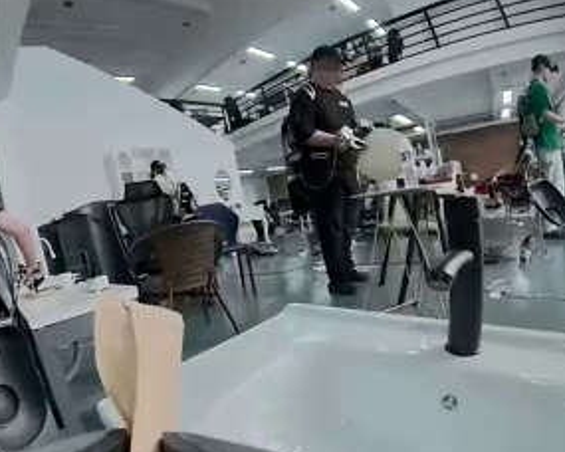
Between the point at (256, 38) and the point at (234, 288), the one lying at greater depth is the point at (256, 38).
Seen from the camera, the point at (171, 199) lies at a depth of eight feet.
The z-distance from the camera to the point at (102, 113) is eleven feet.
